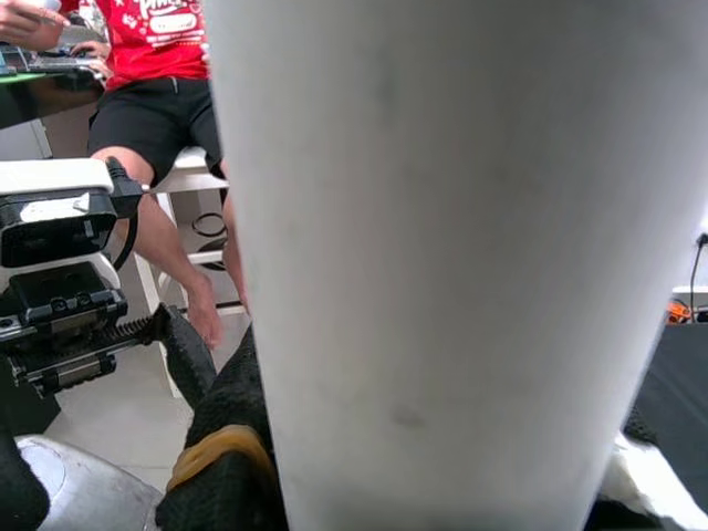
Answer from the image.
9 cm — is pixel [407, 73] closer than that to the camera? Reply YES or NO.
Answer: YES
